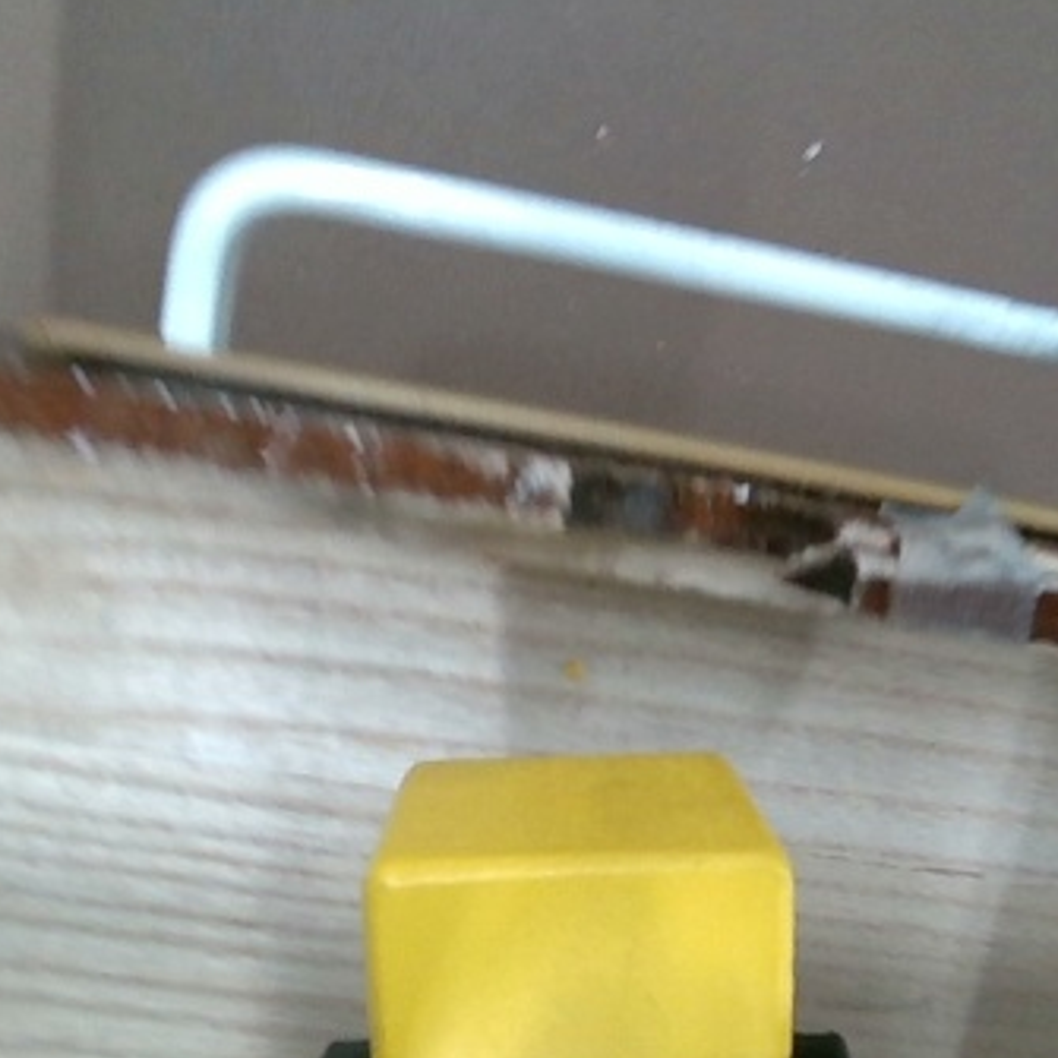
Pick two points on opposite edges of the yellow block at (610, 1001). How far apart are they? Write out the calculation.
Actual size ≈ 4.9 cm
Opposite edges: (367, 1015), (793, 991)
Apparent size = √((793 - 367)² + (1015 - 991)²) = 427 px
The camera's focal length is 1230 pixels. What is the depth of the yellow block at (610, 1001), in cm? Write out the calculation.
Depth = focal length · actual size / apparent size = 1230 · 4.9 / 427 = 14.1 cm
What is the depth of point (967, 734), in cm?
23.0
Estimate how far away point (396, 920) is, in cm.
13.6
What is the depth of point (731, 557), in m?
0.171
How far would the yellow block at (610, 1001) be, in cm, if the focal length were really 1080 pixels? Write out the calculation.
Depth = focal length · actual size / apparent size = 1080 · 4.9 / 427 = 12.4 cm
